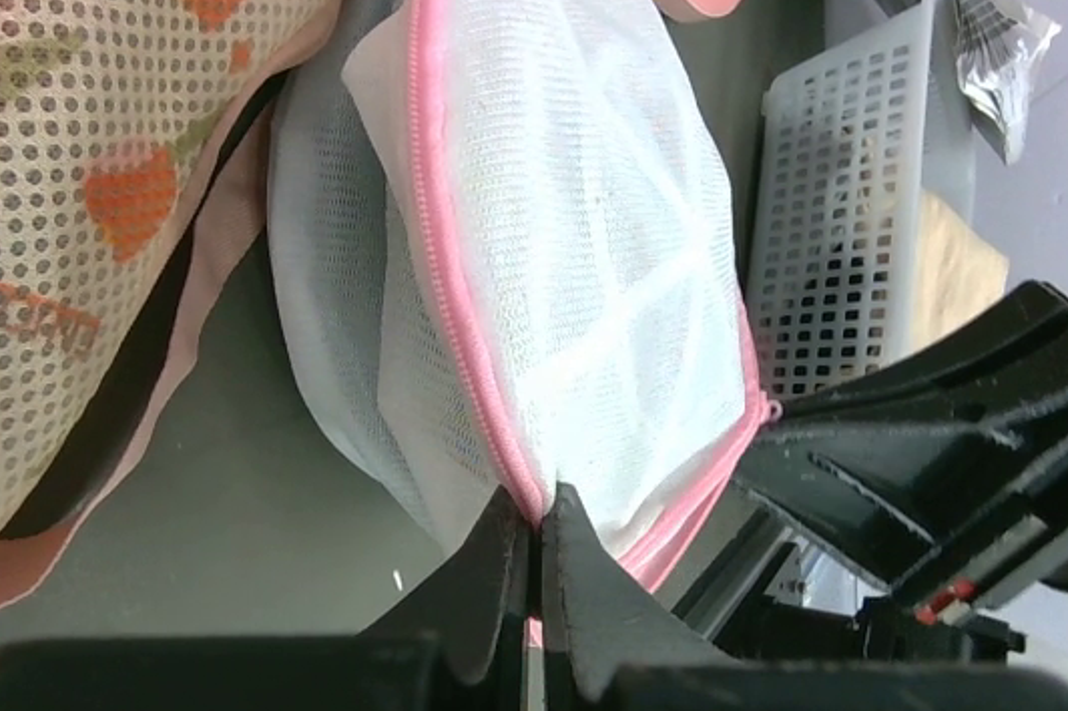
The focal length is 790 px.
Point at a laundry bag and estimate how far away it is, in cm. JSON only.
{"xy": [512, 314], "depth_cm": 13.4}
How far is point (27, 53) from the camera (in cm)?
11.1
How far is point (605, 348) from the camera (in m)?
0.163
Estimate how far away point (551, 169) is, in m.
0.153
